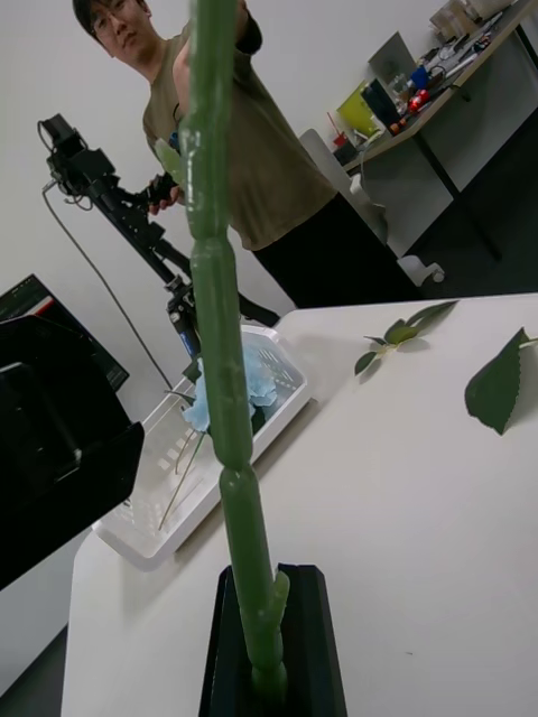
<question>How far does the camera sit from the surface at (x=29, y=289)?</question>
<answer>2.01 meters</answer>
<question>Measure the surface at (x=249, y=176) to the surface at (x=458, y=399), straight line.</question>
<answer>1.00 meters</answer>
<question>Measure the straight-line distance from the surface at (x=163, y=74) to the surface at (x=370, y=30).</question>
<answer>1.82 meters</answer>
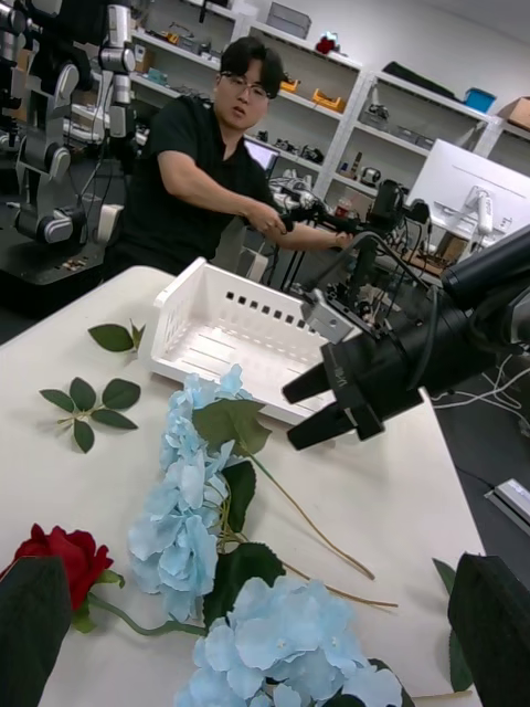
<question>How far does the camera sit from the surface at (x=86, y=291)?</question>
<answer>2.24 meters</answer>
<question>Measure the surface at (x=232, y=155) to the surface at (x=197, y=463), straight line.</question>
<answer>1.25 meters</answer>
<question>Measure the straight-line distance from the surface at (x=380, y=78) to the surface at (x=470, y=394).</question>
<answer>3.78 meters</answer>
